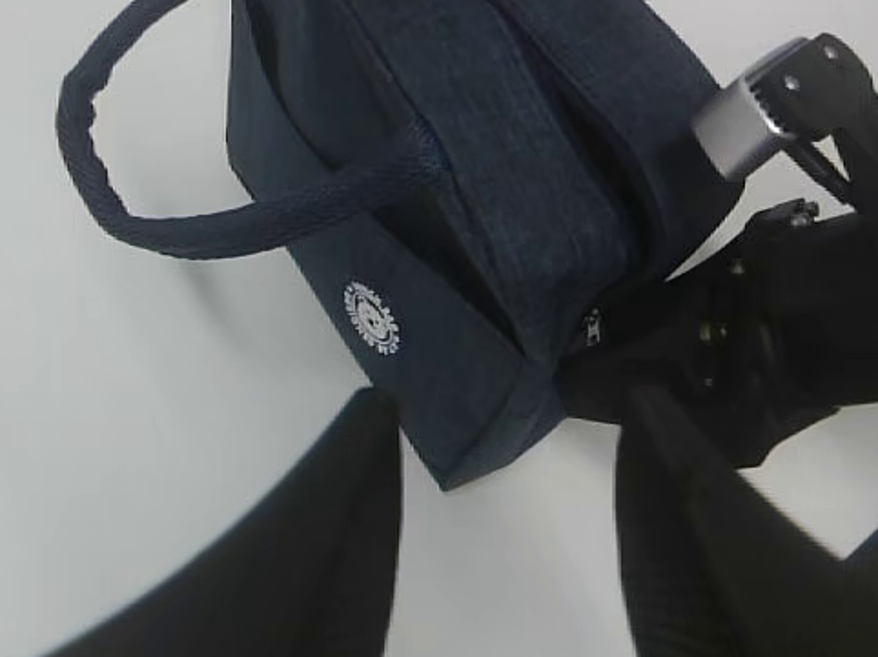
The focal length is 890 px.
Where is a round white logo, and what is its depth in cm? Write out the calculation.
Location: (376, 315)
Endpoints: (350, 285), (394, 351)
Apparent size = √((394 - 350)² + (351 - 285)²) = 79 px
Actual size ≈ 3.0 cm
Depth = focal length × actual size / apparent size = 890 × 3.0 / 79 = 33.8 cm
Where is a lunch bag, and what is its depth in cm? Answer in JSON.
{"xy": [458, 80], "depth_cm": 25.5}
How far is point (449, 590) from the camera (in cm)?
37.6
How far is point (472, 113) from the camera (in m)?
0.25
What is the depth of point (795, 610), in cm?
7.0
